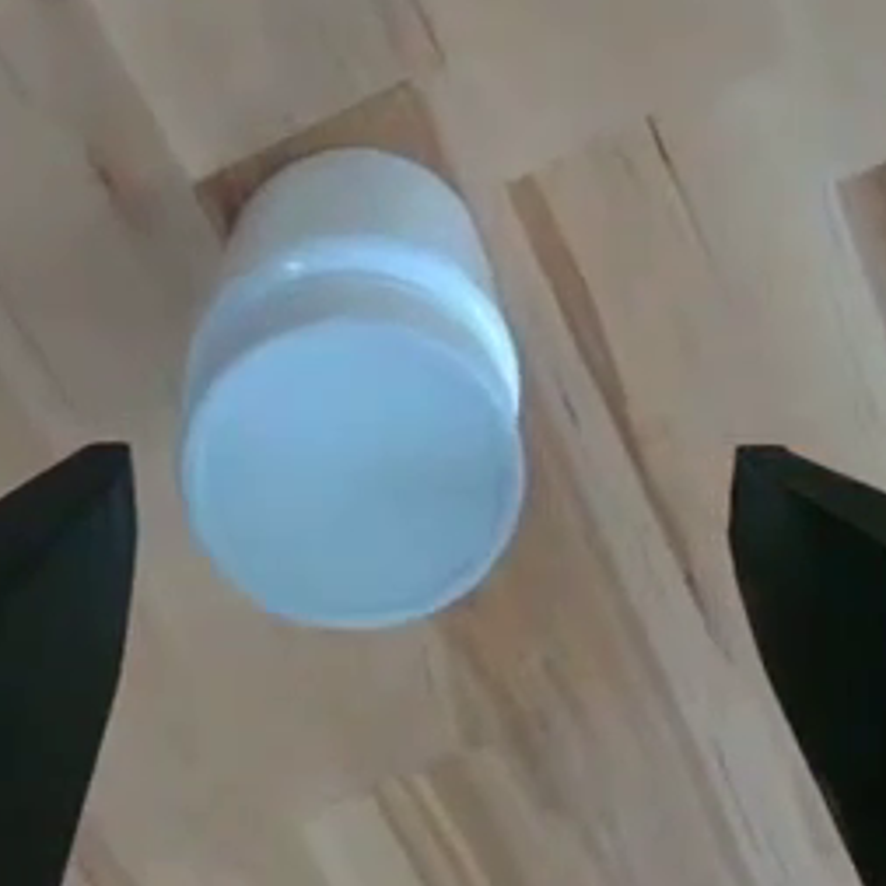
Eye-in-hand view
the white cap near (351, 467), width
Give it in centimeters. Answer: Probably around 3.4 centimeters.
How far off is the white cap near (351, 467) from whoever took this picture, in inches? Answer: Looks like 4.5 inches.
